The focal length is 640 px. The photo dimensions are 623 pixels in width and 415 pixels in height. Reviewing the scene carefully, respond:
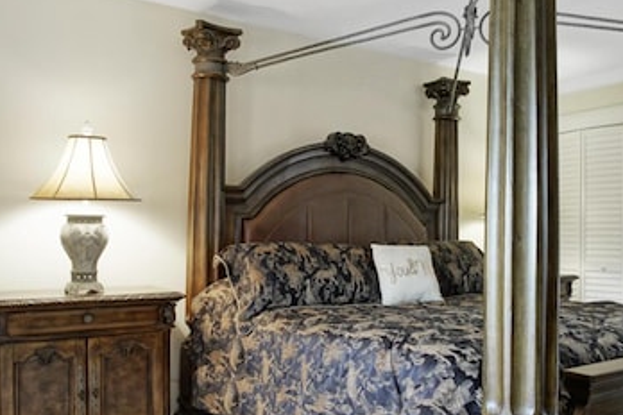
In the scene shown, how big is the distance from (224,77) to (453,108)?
1.83 metres

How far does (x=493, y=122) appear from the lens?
1822 millimetres

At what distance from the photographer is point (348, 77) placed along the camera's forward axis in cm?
464

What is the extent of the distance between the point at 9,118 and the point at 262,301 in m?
1.62

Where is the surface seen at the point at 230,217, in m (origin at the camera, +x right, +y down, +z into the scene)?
(-0.48, 0.06, 3.93)

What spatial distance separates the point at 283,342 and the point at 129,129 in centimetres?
169

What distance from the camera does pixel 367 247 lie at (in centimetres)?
383

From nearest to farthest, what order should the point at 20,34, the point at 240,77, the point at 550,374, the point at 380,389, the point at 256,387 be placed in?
the point at 550,374, the point at 380,389, the point at 256,387, the point at 20,34, the point at 240,77

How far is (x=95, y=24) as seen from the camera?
373cm

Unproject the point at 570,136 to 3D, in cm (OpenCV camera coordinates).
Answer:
(225, -61, 545)

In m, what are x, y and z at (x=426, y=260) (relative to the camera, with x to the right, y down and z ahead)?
(0.69, 0.32, 3.80)

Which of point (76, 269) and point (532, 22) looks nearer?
point (532, 22)

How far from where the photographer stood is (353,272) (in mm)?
3578

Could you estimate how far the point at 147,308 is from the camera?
3252 mm

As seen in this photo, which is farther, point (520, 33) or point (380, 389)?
point (380, 389)

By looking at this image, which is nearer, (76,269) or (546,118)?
(546,118)

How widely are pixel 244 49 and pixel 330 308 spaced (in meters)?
1.88

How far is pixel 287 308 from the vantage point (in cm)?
323

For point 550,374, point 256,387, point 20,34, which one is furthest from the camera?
point 20,34

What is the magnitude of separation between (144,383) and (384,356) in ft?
5.00

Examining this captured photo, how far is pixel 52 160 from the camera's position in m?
3.59

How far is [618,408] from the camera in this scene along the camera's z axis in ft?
6.76

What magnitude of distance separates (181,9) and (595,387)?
3.17 m
